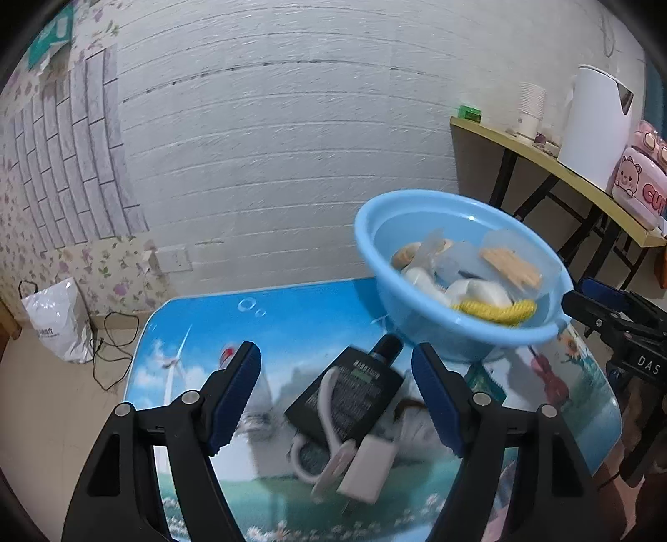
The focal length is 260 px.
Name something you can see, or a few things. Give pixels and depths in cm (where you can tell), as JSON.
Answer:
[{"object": "white plush toy", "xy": [479, 289], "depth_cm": 16.1}, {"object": "white charger", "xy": [367, 467], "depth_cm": 13.0}, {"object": "light blue basin", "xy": [417, 329], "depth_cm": 21.9}, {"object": "picture-printed table", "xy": [292, 321], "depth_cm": 27.2}, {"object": "white bag", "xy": [54, 321]}, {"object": "white kettle", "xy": [592, 125]}]

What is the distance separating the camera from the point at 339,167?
0.623 meters

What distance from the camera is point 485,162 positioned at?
66.1 cm

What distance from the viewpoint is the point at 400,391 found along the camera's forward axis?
7.54 inches

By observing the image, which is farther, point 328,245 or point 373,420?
point 328,245

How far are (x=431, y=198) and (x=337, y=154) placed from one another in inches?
14.33

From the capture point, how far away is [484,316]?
158 millimetres

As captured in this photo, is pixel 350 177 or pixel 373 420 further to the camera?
pixel 350 177

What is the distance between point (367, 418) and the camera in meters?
0.170

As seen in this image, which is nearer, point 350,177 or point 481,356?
point 481,356

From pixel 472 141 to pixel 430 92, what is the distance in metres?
0.210

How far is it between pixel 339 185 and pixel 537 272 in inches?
21.32

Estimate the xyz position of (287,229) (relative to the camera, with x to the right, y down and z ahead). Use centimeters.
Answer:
(-13.8, -14.0, 72.1)

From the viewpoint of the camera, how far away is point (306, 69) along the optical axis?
0.435 meters

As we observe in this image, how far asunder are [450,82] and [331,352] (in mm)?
714

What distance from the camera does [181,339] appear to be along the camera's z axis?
24.3 centimetres

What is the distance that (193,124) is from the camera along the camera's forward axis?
46.3 cm

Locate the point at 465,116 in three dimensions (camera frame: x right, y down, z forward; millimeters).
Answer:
(348, -431, 518)
